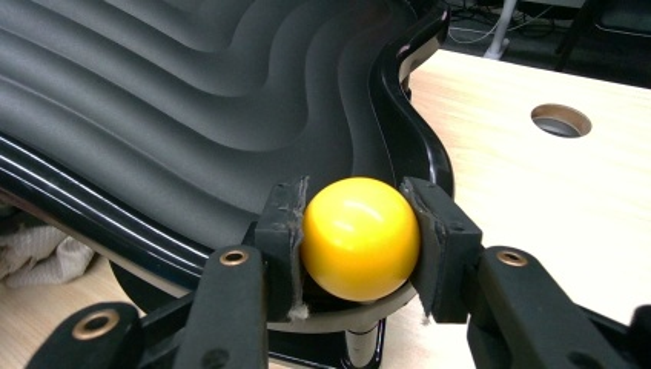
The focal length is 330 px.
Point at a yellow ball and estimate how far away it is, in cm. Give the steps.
Pixel: (360, 246)
Opposite edges: (360, 179), (360, 300)
Size in the image = 300 − 179 = 121 px
Actual size ≈ 3.1 cm
Distance from the camera = focal length × actual size ÷ size in the image = 330 × 3.1 ÷ 121 = 8.5 cm
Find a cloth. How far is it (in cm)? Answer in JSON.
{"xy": [46, 257], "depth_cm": 24.5}
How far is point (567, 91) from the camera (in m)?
0.336
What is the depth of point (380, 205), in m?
0.083
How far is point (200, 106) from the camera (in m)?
0.137
